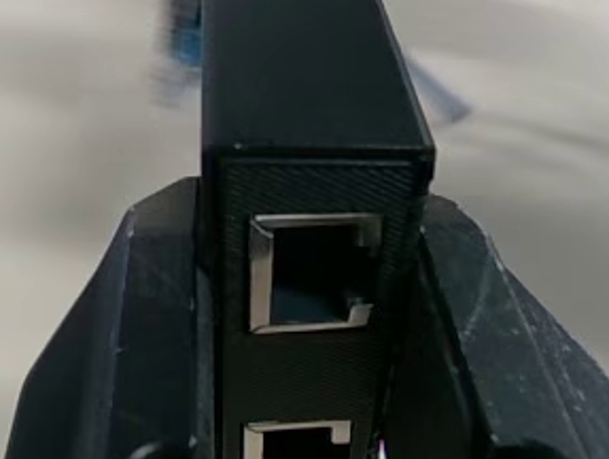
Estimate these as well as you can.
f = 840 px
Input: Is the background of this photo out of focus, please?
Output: Yes, the background is blurry.
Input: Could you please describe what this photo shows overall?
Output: Two dark gripper fingers hold a black, box-shaped object between them. The end facing the camera has square openings edged with silver metal, one above another. Behind it is a blurry, pale surface with a bluish object near the top left.
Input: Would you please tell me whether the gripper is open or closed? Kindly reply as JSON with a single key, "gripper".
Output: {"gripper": "closed on an object"}
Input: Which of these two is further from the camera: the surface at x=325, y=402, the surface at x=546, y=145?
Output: the surface at x=546, y=145
